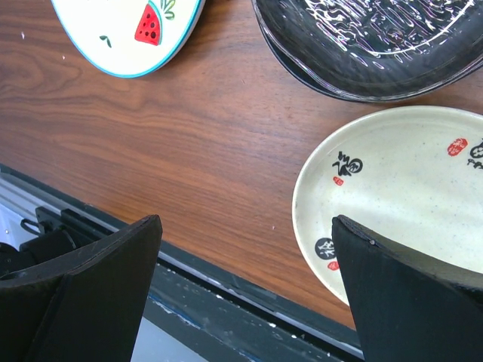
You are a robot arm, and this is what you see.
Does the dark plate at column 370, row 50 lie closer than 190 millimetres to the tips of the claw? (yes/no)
yes
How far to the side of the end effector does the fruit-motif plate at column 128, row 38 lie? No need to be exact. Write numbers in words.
left: one hundred seven millimetres
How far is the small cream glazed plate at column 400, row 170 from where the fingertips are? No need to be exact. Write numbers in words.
one hundred eight millimetres
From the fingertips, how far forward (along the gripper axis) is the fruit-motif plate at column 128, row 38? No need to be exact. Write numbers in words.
one hundred ninety-one millimetres
